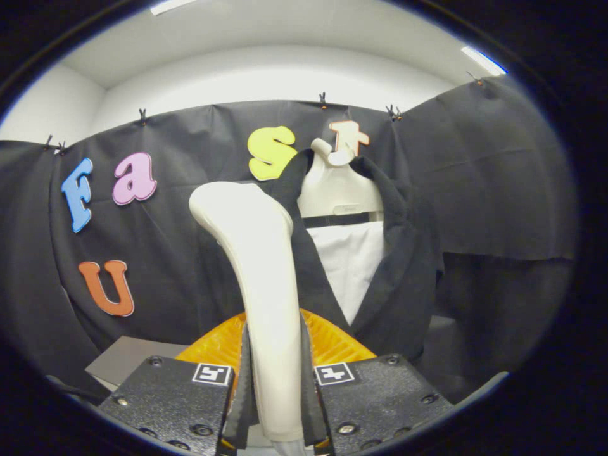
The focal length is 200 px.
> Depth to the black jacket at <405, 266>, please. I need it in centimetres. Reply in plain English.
About 27.0 centimetres from the camera.
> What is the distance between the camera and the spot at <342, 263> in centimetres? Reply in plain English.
The spot at <342, 263> sits about 26.9 centimetres away.
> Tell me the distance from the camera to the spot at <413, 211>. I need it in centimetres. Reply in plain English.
29.0 centimetres from the camera.
